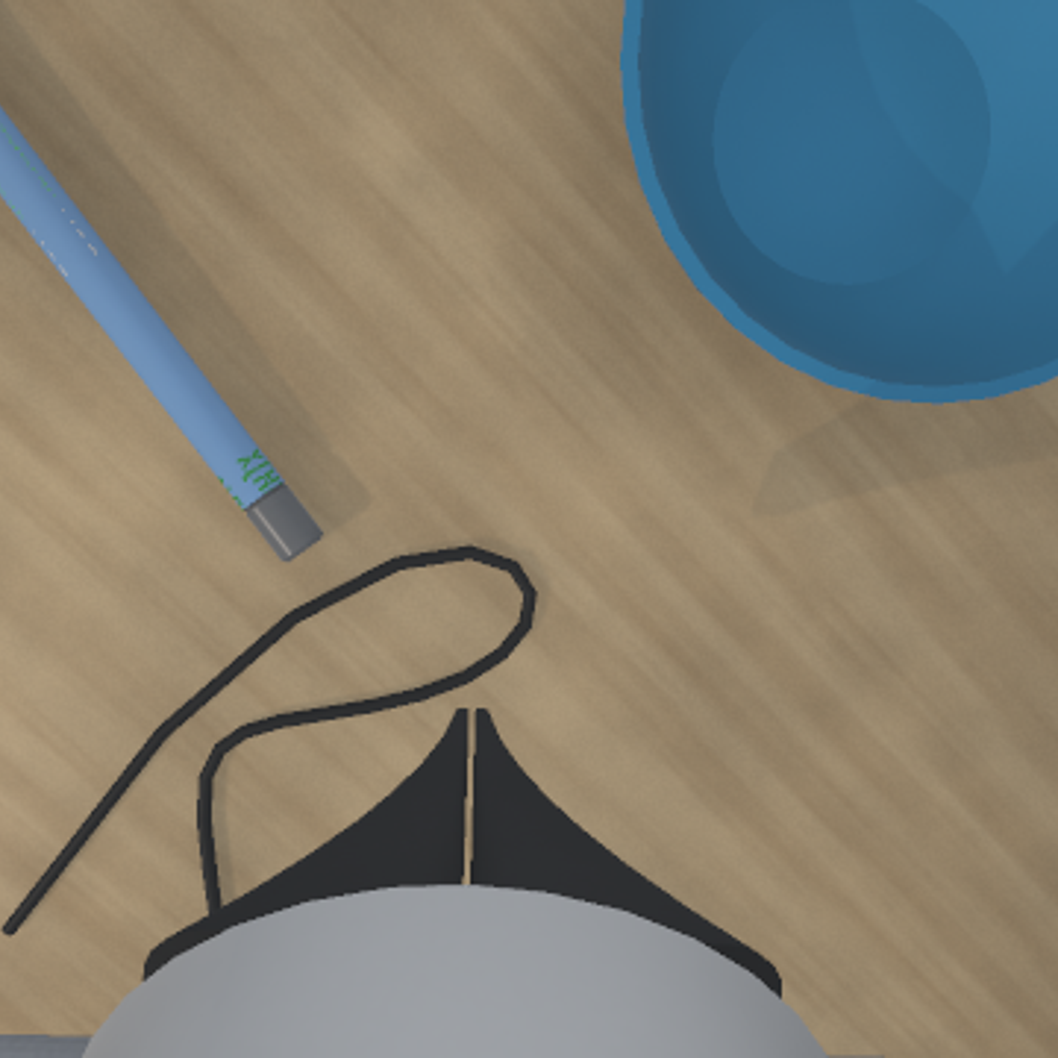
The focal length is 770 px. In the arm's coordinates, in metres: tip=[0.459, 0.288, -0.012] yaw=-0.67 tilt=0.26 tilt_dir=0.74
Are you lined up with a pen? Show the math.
Pen: pixel (92, 271)
Spot straight below the gripper: (465, 657)
Error right in the picture ≈ -0.078 m
Error up in the picture ≈ 0.080 m
Picture right, in the arm's axes = (cos(yaw), sin(yaw)) = (cos(-0.67), sin(-0.67)) = (0.784, -0.621)
Picture up, in the arm's axes = (-sin(yaw), cos(yaw)) = (0.621, 0.784)
Move = error right × picture right + error up × picture up = -0.078 × (0.784, -0.621) + 0.080 × (0.621, 0.784) = (-0.011, 0.111) m
Goal = tip + move = (0.459, 0.288) + (-0.011, 0.111) = (0.448, 0.399) m
Distance to move = √((-0.011)² + 0.111²) = 0.112 m
Lined up (within 0.02 m)? 0.112 ≥ 0.02, so no
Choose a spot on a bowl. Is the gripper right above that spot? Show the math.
Bowl: pixel (941, 171)
Spot straight below the gripper: (465, 657)
Error right in the picture ≈ 0.099 m
Error up in the picture ≈ 0.112 m
Picture right, in the arm's axes = (cos(yaw), sin(yaw)) = (cos(-0.67), sin(-0.67)) = (0.784, -0.621)
Picture up, in the arm's axes = (-sin(yaw), cos(yaw)) = (0.621, 0.784)
Move = error right × picture right + error up × picture up = 0.099 × (0.784, -0.621) + 0.112 × (0.621, 0.784) = (0.147, 0.026) m
Goal = tip + move = (0.459, 0.288) + (0.147, 0.026) = (0.606, 0.314) m
Distance to move = √(0.147² + 0.026²) = 0.149 m
Lined up (within 0.02 m)? 0.149 ≥ 0.02, so no
